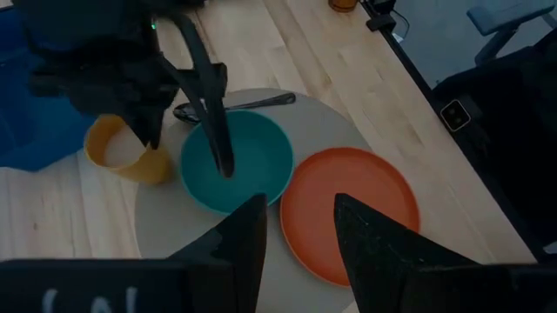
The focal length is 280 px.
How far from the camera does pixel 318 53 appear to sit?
1.758ft

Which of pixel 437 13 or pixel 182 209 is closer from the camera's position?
pixel 182 209

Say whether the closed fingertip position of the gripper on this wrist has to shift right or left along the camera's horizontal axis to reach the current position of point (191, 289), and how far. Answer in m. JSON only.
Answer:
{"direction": "left", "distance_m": 0.022}

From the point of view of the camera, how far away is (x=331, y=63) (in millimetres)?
529

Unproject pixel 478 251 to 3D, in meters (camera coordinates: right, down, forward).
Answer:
(0.294, 0.138, 0.414)

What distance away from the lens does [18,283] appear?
0.114 feet

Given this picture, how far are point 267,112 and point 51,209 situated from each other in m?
0.347

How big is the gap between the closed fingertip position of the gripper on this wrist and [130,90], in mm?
182

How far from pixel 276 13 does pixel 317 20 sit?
0.084 metres

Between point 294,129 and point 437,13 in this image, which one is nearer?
point 294,129

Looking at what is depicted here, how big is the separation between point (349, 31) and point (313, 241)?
1.371 ft

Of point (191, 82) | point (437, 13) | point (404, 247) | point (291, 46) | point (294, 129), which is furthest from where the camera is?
point (437, 13)

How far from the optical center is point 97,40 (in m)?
0.200

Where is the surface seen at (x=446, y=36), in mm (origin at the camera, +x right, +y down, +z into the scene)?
(886, -654, 1493)

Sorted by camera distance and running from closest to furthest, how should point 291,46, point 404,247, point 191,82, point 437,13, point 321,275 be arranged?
point 404,247 < point 191,82 < point 321,275 < point 291,46 < point 437,13

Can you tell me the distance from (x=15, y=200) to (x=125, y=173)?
8.03 inches

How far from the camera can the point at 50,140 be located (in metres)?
0.387

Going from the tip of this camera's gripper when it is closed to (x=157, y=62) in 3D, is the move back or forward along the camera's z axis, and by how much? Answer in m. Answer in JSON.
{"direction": "forward", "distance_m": 0.134}

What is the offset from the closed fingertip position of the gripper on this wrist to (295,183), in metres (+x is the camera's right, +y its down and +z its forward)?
(0.012, 0.018, 0.311)

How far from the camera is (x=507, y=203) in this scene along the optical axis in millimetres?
447

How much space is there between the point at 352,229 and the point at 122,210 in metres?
0.403

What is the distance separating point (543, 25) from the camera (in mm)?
1281

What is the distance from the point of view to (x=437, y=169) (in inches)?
18.14

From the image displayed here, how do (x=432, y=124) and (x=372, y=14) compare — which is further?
(x=372, y=14)

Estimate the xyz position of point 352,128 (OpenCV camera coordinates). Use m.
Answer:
(0.123, -0.052, 0.478)

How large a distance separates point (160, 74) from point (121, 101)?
4.3cm

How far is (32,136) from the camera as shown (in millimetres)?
435
